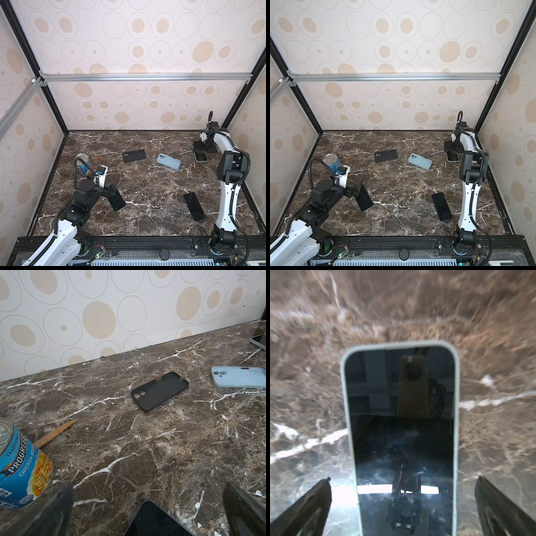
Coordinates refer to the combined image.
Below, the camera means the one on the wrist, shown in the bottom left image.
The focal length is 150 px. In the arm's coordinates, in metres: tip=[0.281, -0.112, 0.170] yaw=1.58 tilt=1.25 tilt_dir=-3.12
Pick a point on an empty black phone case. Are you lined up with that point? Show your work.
Empty black phone case: pixel (160, 391)
Going straight down, the gripper lands at: (152, 530)
Gap right in the picture ≈ 0.029 m
Gap up in the picture ≈ 0.269 m
Picture right, in the arm's axes = (cos(yaw), sin(yaw)) = (cos(1.58), sin(1.58)) = (-0.009, 1.000)
Picture up, in the arm's axes = (-sin(yaw), cos(yaw)) = (-1.000, -0.009)
Move = gap right × picture right + gap up × picture up = 0.029 × (-0.009, 1.000) + 0.269 × (-1.000, -0.009) = (-0.269, 0.027) m
New position = tip + move = (0.281, -0.112) + (-0.269, 0.027) = (0.012, -0.085) m
Distance to move = √((-0.269)² + 0.027²) = 0.270 m
Lined up (within 0.02 m)? 0.270 ≥ 0.02, so no
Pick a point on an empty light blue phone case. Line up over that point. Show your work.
Empty light blue phone case: pixel (242, 377)
Going straight down, the gripper lands at: (152, 530)
Gap right in the picture ≈ 0.260 m
Gap up in the picture ≈ 0.307 m
Picture right, in the arm's axes = (cos(yaw), sin(yaw)) = (cos(1.58), sin(1.58)) = (-0.009, 1.000)
Picture up, in the arm's axes = (-sin(yaw), cos(yaw)) = (-1.000, -0.009)
Move = gap right × picture right + gap up × picture up = 0.260 × (-0.009, 1.000) + 0.307 × (-1.000, -0.009) = (-0.309, 0.257) m
New position = tip + move = (0.281, -0.112) + (-0.309, 0.257) = (-0.028, 0.145) m
Distance to move = √((-0.309)² + 0.257²) = 0.402 m
Lined up already (within 0.02 m)? 0.402 ≥ 0.02, so no
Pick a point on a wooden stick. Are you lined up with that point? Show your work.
Wooden stick: pixel (56, 434)
Going straight down, the gripper lands at: (152, 530)
Gap right in the picture ≈ -0.198 m
Gap up in the picture ≈ 0.156 m
Picture right, in the arm's axes = (cos(yaw), sin(yaw)) = (cos(1.58), sin(1.58)) = (-0.009, 1.000)
Picture up, in the arm's axes = (-sin(yaw), cos(yaw)) = (-1.000, -0.009)
Move = gap right × picture right + gap up × picture up = -0.198 × (-0.009, 1.000) + 0.156 × (-1.000, -0.009) = (-0.154, -0.199) m
New position = tip + move = (0.281, -0.112) + (-0.154, -0.199) = (0.127, -0.311) m
Distance to move = √((-0.154)² + (-0.199)²) = 0.252 m
Lined up (within 0.02 m)? 0.252 ≥ 0.02, so no
